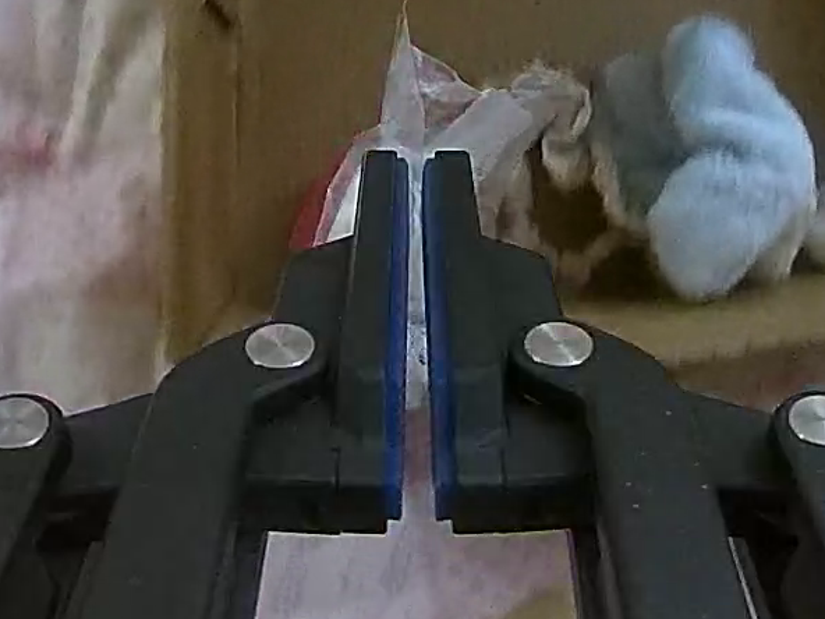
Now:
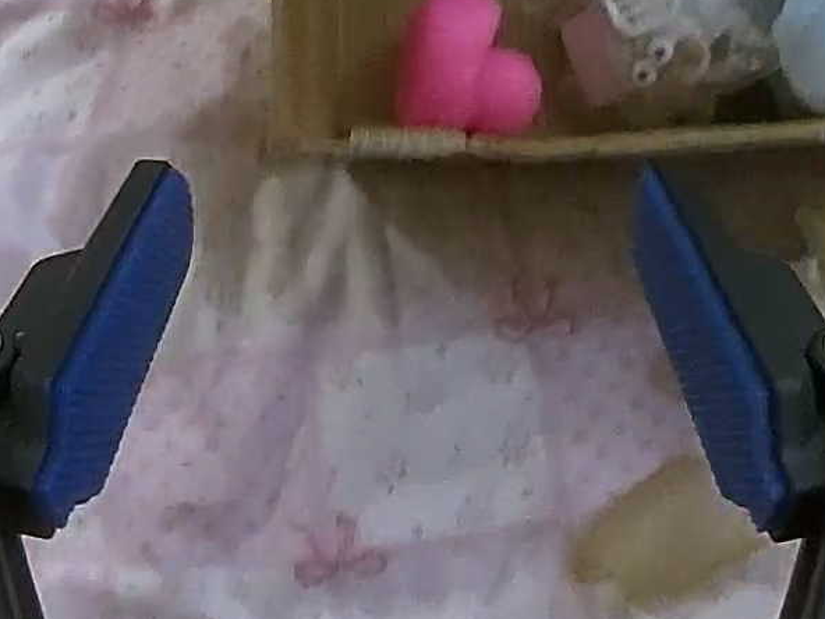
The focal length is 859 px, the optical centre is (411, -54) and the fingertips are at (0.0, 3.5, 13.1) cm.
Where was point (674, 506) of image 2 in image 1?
out of view
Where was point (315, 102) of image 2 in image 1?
[206, 270]
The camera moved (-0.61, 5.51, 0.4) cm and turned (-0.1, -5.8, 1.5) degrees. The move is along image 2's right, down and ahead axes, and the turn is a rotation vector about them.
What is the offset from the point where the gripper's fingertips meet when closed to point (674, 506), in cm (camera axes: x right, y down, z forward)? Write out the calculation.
In image 1: out of view, so can't triangulate
Depth by eye ≈ 18.2 cm
Right of the camera ≈ 6.9 cm
Down from the camera ≈ 14.6 cm
From the fingertips = (right, down, depth) − fingertips = (6.9, 14.6, 18.2) − (0.0, 3.5, 13.1) = (6.9, 11.1, 5.1) cm
Between the fingers? no
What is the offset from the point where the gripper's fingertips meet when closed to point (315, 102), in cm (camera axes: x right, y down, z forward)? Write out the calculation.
In image 1: (206, 270)
Lens distortion: too large to triangulate
Depth by eye ≈ 21.4 cm
Right of the camera = (x − centre x) × depth / focal length = (315 − 411) × 21.4 / 859 = -2.4 cm
Down from the camera = (y − centre y) × depth / focal length = (102 − (-54)) × 21.4 / 859 = 3.9 cm
From the fingertips = (right, down, depth) − fingertips = (-2.4, 3.9, 21.4) − (0.0, 3.5, 13.1) = (-2.4, 0.4, 8.3) cm
Between the fingers? no
